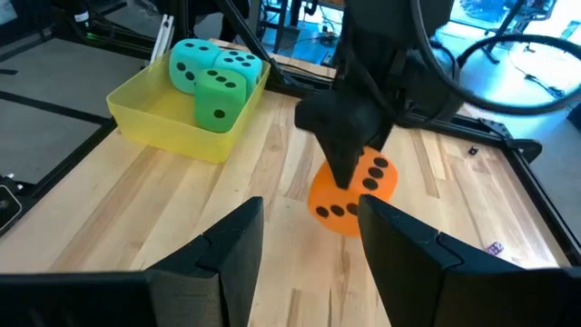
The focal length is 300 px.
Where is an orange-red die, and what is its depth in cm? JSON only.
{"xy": [333, 201], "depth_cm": 31.5}
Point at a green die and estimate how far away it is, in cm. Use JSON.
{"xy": [221, 87], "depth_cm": 44.9}
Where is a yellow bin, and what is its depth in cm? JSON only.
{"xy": [152, 130], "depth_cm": 42.6}
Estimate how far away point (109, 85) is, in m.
2.019
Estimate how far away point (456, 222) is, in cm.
45.1
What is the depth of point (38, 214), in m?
0.338
